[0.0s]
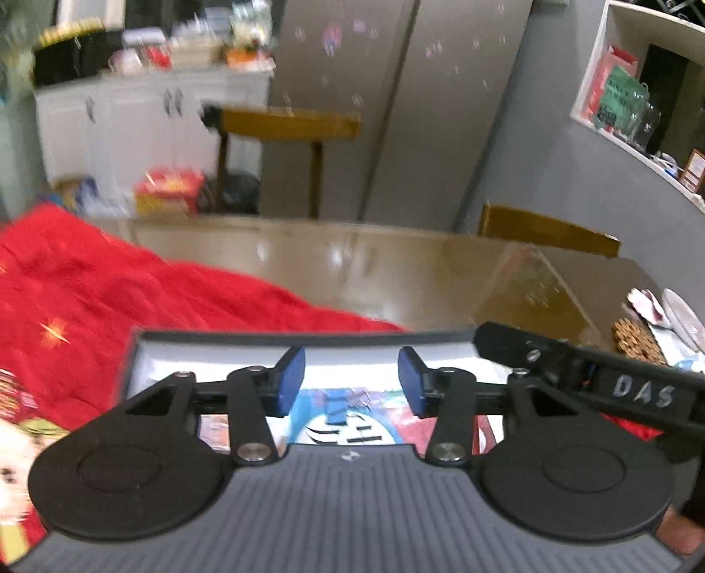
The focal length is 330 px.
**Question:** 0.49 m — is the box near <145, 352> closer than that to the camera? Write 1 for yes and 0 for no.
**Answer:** 1

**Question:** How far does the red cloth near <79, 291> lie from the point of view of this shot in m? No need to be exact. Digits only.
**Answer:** 0.24

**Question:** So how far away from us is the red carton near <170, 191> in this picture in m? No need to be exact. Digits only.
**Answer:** 1.34

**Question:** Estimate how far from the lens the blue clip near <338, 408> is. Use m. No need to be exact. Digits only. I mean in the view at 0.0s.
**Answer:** 0.23

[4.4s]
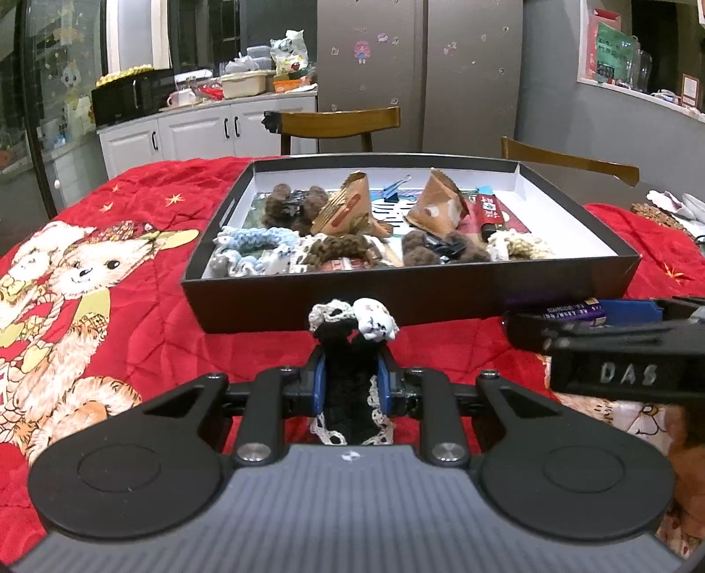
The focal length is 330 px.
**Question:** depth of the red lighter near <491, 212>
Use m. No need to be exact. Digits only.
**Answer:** 0.29

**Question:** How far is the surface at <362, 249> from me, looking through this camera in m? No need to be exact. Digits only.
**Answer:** 0.23

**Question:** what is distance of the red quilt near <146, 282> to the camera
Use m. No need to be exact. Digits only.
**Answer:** 0.23

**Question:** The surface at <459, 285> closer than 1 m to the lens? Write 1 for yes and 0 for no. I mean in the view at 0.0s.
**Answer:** 1

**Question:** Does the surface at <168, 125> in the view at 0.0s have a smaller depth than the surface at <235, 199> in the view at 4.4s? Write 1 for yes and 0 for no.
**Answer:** 0

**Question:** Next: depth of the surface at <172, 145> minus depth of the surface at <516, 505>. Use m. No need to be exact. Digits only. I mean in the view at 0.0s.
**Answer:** 1.33

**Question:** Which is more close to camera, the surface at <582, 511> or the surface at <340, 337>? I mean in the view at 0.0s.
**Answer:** surface at <582, 511>

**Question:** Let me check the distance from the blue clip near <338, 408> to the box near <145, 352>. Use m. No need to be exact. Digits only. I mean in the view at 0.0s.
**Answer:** 0.15

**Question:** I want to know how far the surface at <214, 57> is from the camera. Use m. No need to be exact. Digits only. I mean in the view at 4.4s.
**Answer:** 1.74

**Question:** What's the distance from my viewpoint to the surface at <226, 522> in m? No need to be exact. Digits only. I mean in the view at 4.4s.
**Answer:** 0.04

